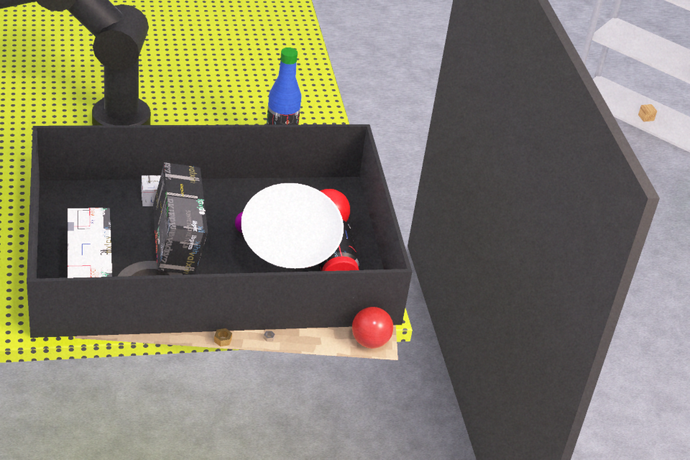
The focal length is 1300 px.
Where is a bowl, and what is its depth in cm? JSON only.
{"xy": [292, 226], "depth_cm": 220.9}
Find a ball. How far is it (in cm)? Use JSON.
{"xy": [372, 327], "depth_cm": 205.5}
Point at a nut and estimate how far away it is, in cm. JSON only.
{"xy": [223, 334], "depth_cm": 208.0}
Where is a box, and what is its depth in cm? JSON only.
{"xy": [180, 218], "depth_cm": 210.1}
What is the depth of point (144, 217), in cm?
228.2
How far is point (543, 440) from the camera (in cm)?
252.7
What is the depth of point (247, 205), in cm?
217.9
